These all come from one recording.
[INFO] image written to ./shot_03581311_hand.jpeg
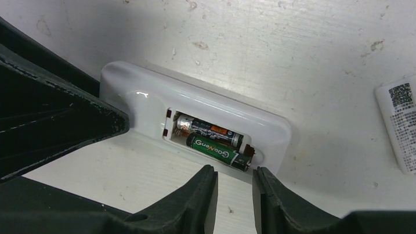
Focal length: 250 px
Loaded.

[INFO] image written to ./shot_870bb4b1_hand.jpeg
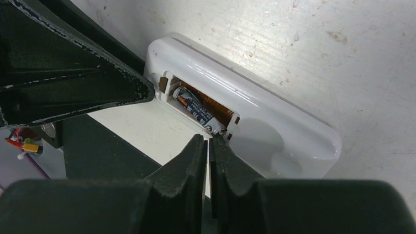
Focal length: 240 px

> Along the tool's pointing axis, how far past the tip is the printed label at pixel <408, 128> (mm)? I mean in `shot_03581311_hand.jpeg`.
roughly 16mm
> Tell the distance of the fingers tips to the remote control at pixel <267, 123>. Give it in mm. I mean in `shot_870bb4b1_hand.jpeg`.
roughly 39mm
